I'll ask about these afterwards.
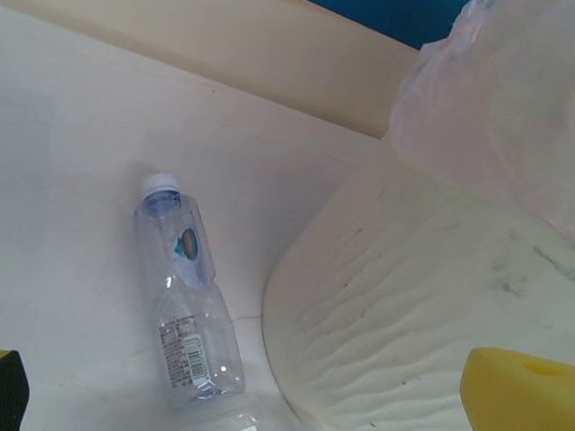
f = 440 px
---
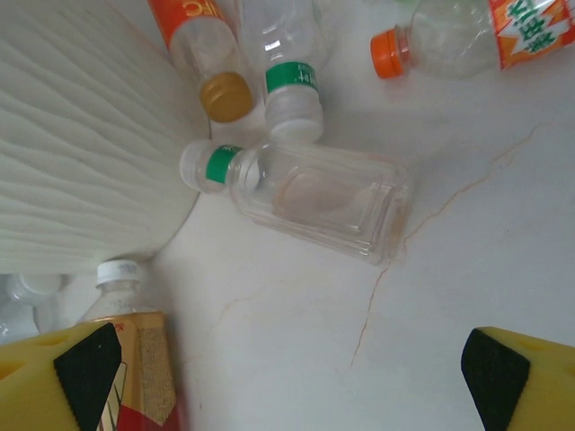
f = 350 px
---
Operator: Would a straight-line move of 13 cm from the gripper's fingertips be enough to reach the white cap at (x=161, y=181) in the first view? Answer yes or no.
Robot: No.
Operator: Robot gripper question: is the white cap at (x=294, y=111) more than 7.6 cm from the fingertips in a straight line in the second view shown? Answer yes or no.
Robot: Yes.
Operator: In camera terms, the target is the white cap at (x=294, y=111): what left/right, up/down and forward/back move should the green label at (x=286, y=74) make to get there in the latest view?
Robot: 0.5 cm to the right, 2.8 cm down and 0.5 cm back.
